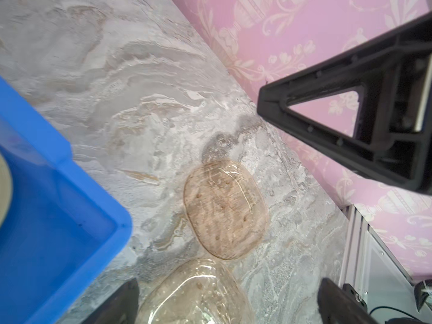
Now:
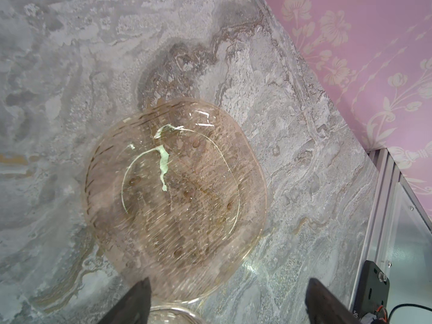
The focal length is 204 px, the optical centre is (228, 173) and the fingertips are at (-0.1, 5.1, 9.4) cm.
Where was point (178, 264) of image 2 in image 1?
[217, 245]
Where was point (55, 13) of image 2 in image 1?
[172, 121]
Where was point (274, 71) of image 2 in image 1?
[269, 149]
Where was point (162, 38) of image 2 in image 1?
[213, 131]
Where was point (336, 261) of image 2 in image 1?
[318, 275]
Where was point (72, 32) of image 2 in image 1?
[178, 128]
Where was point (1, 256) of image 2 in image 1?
[145, 218]
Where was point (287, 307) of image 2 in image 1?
[283, 296]
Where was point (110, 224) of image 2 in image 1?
[187, 214]
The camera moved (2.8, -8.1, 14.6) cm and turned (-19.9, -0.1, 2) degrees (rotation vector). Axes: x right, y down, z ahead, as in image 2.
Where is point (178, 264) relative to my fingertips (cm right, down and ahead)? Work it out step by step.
Same point in image 1: (217, 245)
Lens distortion: small
Corrected for the turn = (217, 245) rotated by (19.9, 0.1, -2) degrees = (219, 172)
Disparity in y = 172 − 264 = -92 px
Pixels from centre = 172 − 173 = -1 px
Depth = (focal length × move down − pixels from centre × move ahead) / disparity = (204 × (-8.1) − (-1) × 14.6) / (-92) = (-1652.4 − (-14.6)) / (-92) = -1637.8 / (-92) = 17.8 cm
Right of the camera ≈ -4.4 cm
Down from the camera ≈ 7.4 cm
Offset = (right, down, depth) − fingertips = (-4.4, 7.4, 17.8) − (-0.1, 5.1, 9.4) = (-4.3, 2.3, 8.4) cm
Between the fingers? no
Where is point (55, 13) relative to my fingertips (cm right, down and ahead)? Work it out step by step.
Same point in image 1: (172, 121)
Lens distortion: small
Corrected for the turn = (172, 121) rotated by (19.9, 0.1, -2) degrees = (159, 37)
Disparity in x = 159 − 55 = 104 px
Pixels from centre = 159 − 228 = -69 px
Depth = (focal length × move right − pixels from centre × move ahead) / disparity = (204 × 2.8 − (-69) × 14.6) / 104 = (571.2 − (-1007.4)) / 104 = 1578.6 / 104 = 15.2 cm
Right of the camera ≈ -12.9 cm
Down from the camera ≈ -11.2 cm
Offset = (right, down, depth) − fingertips = (-12.9, -11.2, 15.2) − (-0.1, 5.1, 9.4) = (-12.8, -16.3, 5.8) cm
Between the fingers? no
